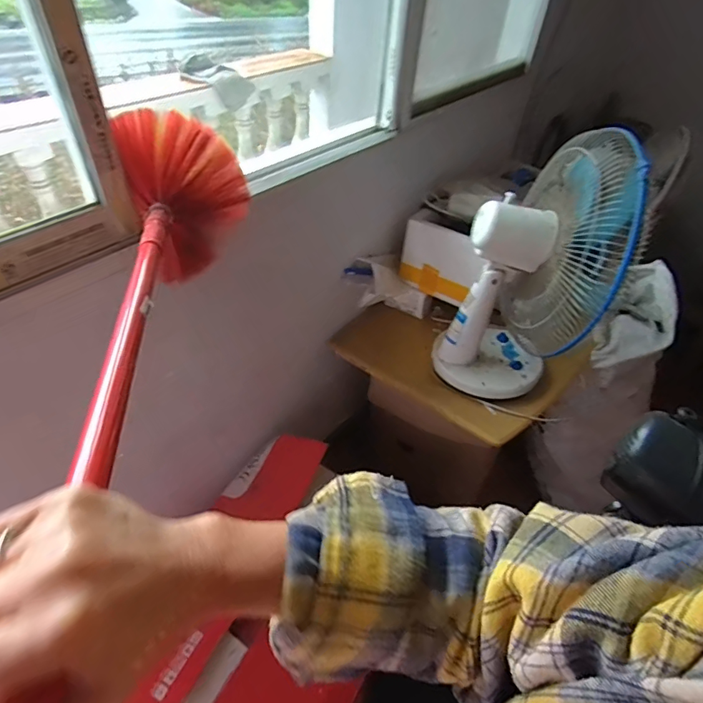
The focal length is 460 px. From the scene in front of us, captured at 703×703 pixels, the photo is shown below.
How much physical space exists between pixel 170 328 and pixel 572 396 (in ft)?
3.542

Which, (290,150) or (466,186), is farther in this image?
(290,150)

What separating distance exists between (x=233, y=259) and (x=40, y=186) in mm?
1015

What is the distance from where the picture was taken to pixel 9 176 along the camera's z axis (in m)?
1.631

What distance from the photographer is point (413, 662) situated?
28.6 centimetres

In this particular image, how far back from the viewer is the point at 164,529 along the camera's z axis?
234 millimetres

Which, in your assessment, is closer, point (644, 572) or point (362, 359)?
point (644, 572)

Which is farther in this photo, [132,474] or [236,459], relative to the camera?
[236,459]

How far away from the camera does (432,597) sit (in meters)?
0.271

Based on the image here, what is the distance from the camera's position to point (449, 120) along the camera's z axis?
4.618ft

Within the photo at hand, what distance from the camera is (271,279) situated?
128.9 centimetres

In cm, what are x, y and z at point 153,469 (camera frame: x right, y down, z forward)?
(-52.2, 31.0, 121.9)

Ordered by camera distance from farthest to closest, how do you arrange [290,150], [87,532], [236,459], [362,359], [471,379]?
1. [290,150]
2. [236,459]
3. [362,359]
4. [471,379]
5. [87,532]

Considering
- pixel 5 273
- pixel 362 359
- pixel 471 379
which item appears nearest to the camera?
pixel 5 273

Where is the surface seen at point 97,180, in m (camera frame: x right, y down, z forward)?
(-0.331, -0.223, 0.604)

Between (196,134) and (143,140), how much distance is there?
0.245ft

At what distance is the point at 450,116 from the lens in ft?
4.655

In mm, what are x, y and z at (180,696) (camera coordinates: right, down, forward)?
(-282, 567, 762)

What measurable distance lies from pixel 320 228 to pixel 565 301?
660 mm

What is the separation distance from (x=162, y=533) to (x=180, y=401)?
3.651ft

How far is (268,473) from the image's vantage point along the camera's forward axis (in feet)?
3.686

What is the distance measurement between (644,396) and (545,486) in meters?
0.455

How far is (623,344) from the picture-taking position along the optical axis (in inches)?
48.28
